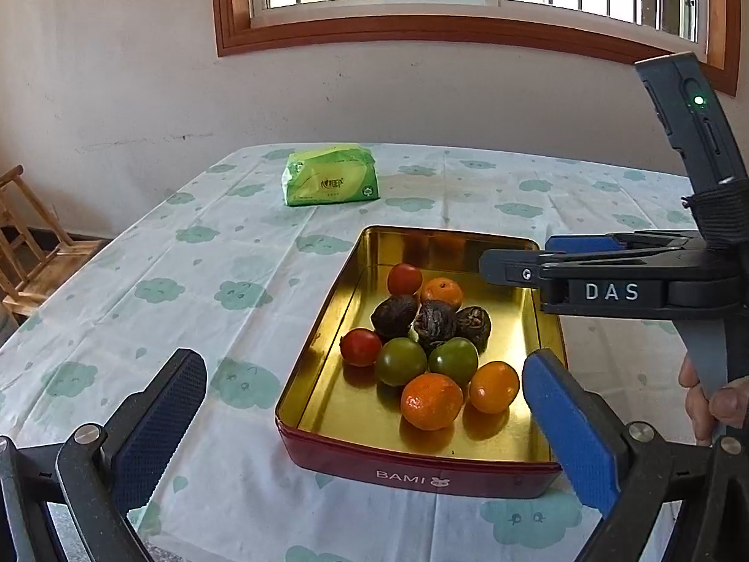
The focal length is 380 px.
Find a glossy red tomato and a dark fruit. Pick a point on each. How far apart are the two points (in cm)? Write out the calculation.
Glossy red tomato: at (361, 345), depth ≈ 27.6 cm
Dark fruit: at (392, 317), depth ≈ 30.0 cm
Offset across the image ≈ 2.9 cm
Depth offset = 30.0 - 27.6 = 2.4 cm
Straight-line distance = sqrt(offset across the image^2 + depth offset^2) = sqrt(2.9^2 + 2.4^2) = 3.8 cm
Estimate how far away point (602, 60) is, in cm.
73.7
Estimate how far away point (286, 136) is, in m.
1.044
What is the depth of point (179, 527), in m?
0.166
